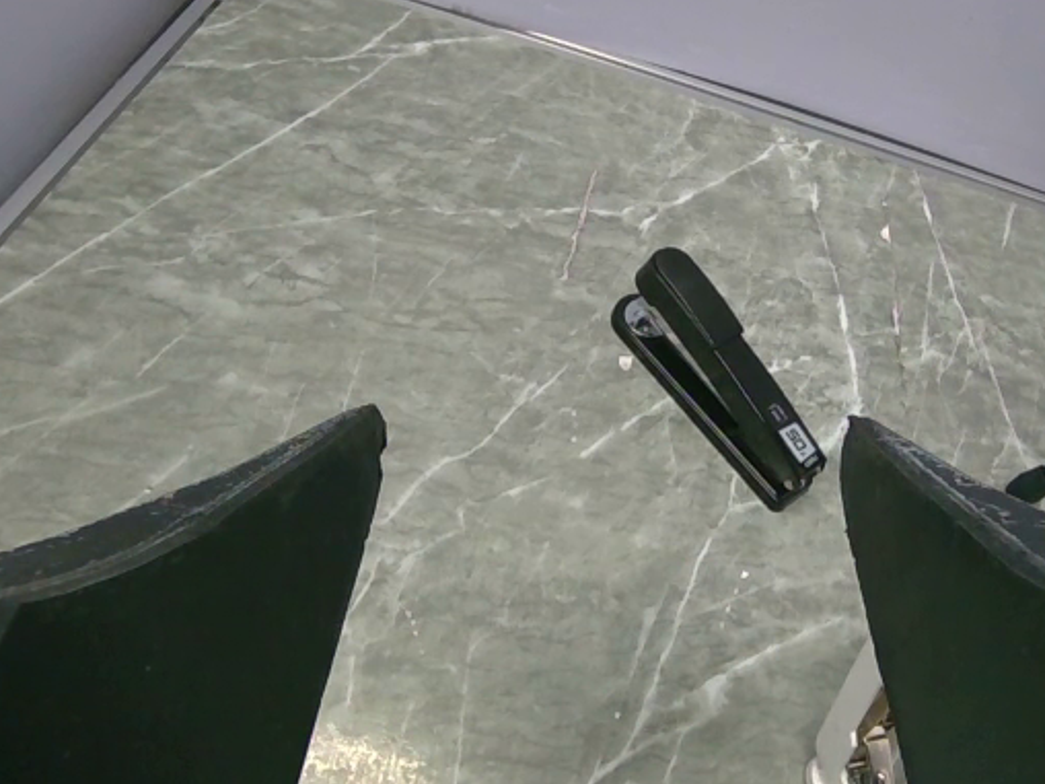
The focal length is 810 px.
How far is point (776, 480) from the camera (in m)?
0.43
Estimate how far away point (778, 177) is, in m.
0.61
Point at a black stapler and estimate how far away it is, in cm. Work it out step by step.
Pixel: (710, 371)
Edge pixels: (636, 274), (810, 483)
Span in the image = √((810 - 636)² + (483 - 274)²) = 272 px
Real span ≈ 14.5 cm
Distance = focal length × real span / span in the image = 810 × 14.5 / 272 = 43.2 cm
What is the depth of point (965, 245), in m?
0.62
